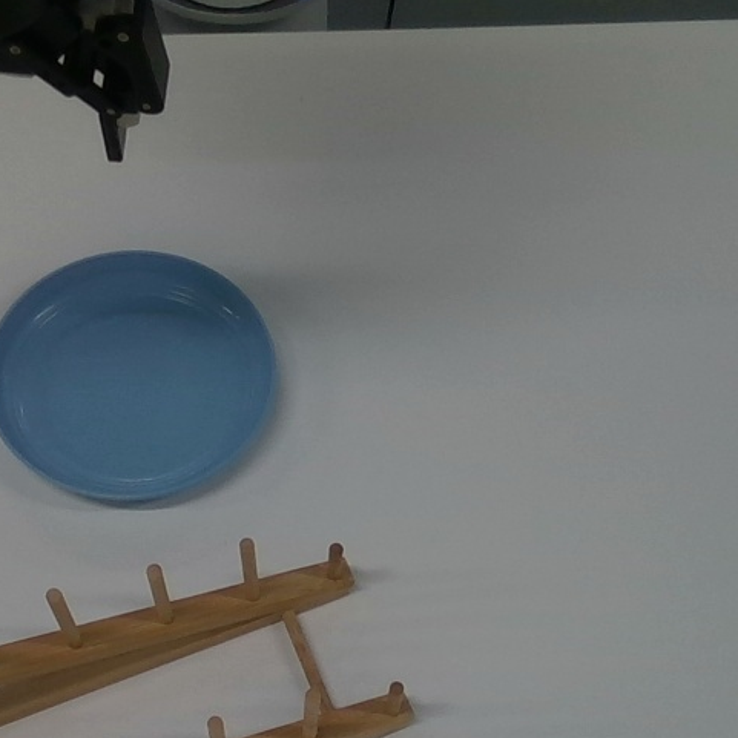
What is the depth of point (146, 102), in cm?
65.3
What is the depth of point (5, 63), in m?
0.64
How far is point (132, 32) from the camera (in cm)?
60.9
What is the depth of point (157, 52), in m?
0.65
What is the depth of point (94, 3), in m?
0.61
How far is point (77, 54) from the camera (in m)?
0.65
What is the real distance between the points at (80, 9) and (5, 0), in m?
0.05
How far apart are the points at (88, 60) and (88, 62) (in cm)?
0.1
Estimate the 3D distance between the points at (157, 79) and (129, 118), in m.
0.03
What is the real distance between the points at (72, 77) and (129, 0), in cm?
4.7
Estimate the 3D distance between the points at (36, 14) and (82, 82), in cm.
5.7
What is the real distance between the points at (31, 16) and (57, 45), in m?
0.04
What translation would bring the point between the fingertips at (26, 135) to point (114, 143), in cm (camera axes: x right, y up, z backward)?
4.8, -0.9, 1.6
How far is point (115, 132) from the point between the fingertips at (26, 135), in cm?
5.3
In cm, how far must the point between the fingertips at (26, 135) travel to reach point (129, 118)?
6.1
